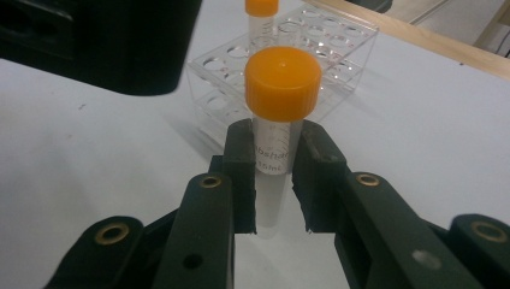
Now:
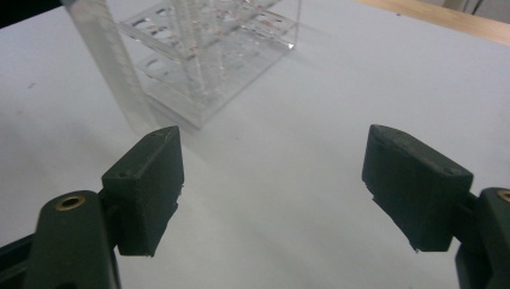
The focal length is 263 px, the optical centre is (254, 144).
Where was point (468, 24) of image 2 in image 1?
out of view
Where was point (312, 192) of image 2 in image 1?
hidden
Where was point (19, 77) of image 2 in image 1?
[70, 96]
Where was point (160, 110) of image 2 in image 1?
[214, 150]
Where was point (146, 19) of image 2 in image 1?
[216, 58]
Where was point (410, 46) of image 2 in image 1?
[480, 103]
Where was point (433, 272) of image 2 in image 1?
out of view
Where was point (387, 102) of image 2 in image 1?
[461, 168]
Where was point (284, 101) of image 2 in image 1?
[347, 154]
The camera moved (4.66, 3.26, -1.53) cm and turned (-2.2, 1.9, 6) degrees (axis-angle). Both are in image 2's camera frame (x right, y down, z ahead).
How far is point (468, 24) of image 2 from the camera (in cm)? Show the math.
In image 1: out of view, so can't triangulate
Depth ≈ 35.6 cm
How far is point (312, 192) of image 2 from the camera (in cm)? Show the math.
In image 1: hidden, so can't triangulate
Depth ≈ 19.2 cm
